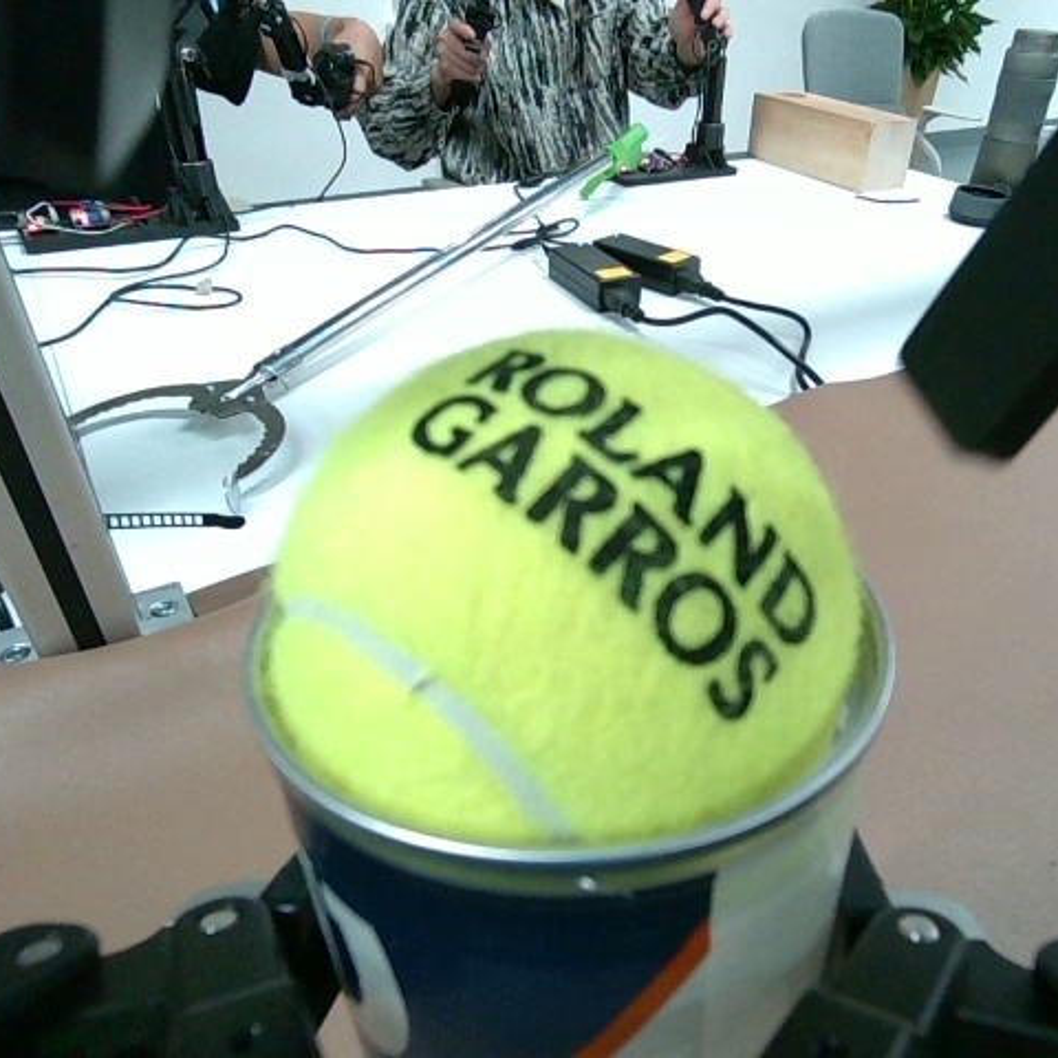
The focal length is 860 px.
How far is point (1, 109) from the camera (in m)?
0.142
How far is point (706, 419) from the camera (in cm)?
9.1
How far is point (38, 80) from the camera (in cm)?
14.0
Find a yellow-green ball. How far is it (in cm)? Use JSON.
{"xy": [565, 523], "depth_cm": 8.2}
